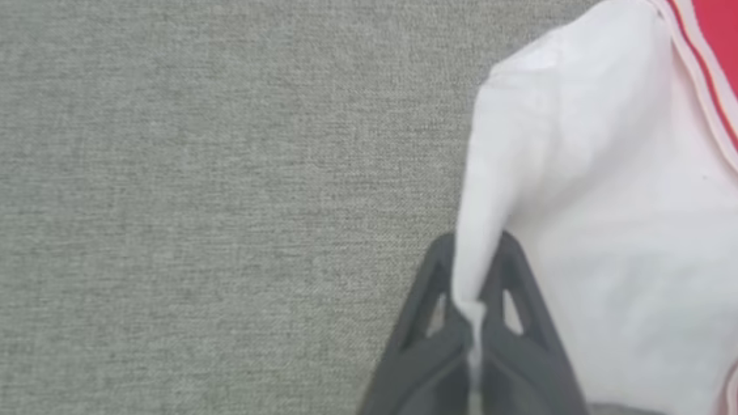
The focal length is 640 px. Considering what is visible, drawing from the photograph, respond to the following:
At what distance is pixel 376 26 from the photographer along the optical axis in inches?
8.82

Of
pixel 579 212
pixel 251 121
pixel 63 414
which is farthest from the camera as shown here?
pixel 251 121

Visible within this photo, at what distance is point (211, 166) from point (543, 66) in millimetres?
110

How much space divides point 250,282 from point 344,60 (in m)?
0.079

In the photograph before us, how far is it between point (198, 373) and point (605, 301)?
0.371ft

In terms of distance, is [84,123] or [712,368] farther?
[84,123]

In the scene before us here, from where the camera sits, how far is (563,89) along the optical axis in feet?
0.463

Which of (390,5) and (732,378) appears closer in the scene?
(732,378)

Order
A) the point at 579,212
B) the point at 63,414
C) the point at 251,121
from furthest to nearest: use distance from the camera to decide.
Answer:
1. the point at 251,121
2. the point at 63,414
3. the point at 579,212

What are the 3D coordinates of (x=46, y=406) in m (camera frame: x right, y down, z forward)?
(-0.085, 0.053, 0.189)

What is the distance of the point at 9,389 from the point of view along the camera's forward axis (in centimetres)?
19.1

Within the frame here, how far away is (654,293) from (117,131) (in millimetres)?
167

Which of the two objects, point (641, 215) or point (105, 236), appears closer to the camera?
point (641, 215)

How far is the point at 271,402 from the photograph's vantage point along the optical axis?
0.184 meters

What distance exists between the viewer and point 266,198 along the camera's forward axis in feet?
0.667

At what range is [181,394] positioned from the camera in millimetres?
187

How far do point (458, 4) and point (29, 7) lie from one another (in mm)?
145

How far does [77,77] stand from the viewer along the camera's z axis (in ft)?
0.737

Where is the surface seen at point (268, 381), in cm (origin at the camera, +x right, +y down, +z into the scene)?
(-2.7, 4.8, 18.6)

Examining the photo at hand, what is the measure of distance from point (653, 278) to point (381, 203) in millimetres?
89

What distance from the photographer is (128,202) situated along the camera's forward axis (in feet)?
0.678

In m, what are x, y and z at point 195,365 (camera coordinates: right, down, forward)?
(-0.046, 0.044, 0.189)

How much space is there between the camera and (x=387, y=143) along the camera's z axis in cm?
20.7
